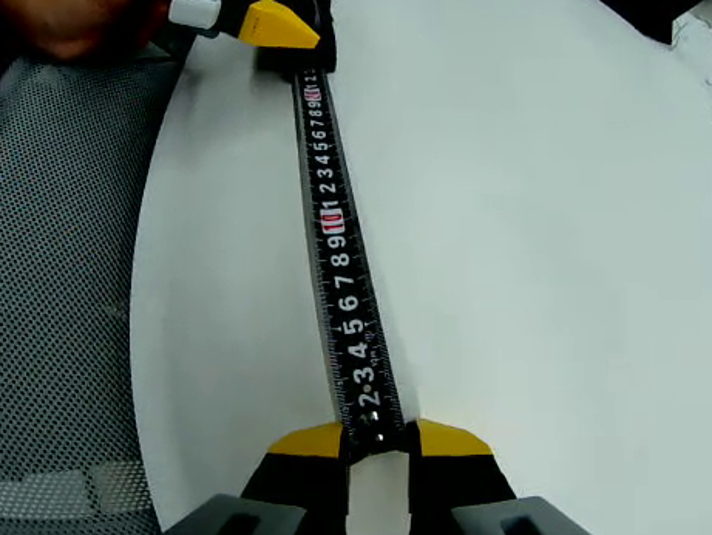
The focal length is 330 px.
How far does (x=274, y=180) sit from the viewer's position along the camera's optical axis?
0.179m

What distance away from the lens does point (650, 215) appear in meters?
0.140

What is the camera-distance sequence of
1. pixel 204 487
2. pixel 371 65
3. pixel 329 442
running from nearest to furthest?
pixel 329 442 → pixel 204 487 → pixel 371 65

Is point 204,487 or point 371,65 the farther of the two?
point 371,65

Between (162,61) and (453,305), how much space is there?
1.167 feet

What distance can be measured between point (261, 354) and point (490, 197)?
0.454 feet

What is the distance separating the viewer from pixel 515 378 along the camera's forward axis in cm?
12.7

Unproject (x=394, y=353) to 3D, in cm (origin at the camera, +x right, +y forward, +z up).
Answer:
(1.6, 13.8, -3.7)

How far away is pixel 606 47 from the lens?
0.197m

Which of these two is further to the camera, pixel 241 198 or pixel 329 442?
pixel 241 198

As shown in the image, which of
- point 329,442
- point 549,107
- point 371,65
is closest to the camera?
point 329,442

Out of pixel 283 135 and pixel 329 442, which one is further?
pixel 283 135

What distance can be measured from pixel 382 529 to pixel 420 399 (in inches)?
2.56

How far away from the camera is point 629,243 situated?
137 mm

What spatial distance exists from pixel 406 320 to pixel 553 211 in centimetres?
9.9

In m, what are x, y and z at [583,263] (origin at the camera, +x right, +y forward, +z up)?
(0.116, 0.138, 0.001)

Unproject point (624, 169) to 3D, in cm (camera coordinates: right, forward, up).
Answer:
(17.3, 15.2, 6.3)

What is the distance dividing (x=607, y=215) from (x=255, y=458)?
0.737ft

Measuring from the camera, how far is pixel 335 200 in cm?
14.3

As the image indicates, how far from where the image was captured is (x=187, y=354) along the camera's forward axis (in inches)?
5.91

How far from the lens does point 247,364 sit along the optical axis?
0.145 m

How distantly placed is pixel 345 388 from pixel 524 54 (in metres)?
0.267

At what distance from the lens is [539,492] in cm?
10.6
